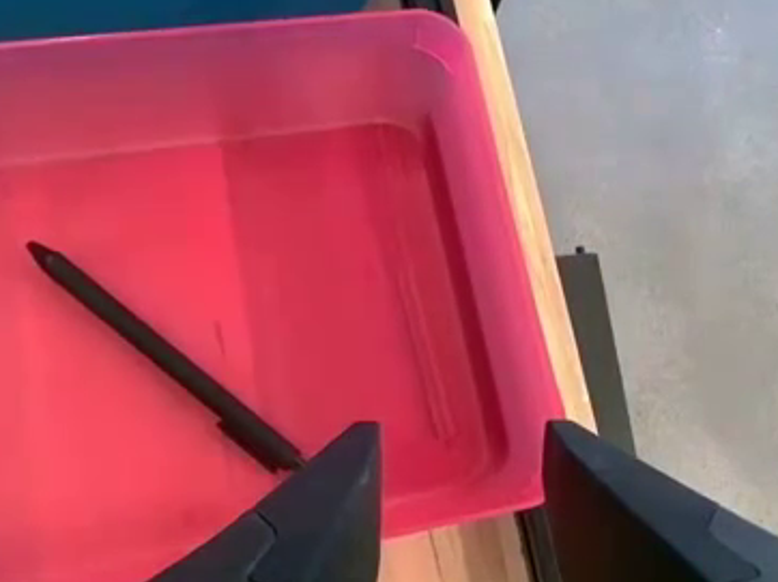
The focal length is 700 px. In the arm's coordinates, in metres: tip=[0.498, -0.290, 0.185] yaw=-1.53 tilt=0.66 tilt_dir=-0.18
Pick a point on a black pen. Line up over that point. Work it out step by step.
Black pen: pixel (160, 355)
Spot straight below the gripper: (355, 498)
Gap right in the picture: about -0.082 m
Gap up in the picture: about 0.054 m
Picture right, in the arm's axes = (cos(yaw), sin(yaw)) = (cos(-1.53), sin(-1.53)) = (0.041, -0.999)
Picture up, in the arm's axes = (-sin(yaw), cos(yaw)) = (0.999, 0.041)
Move = gap right * picture right + gap up * picture up = -0.082 * (0.041, -0.999) + 0.054 * (0.999, 0.041) = (0.051, 0.084) m
New position = tip + move = (0.498, -0.290) + (0.051, 0.084) = (0.549, -0.206) m
Length of the move = sqrt(0.051^2 + 0.084^2) = 0.098 m
Already lined up (within 0.02 m)? 0.098 >= 0.02, so no
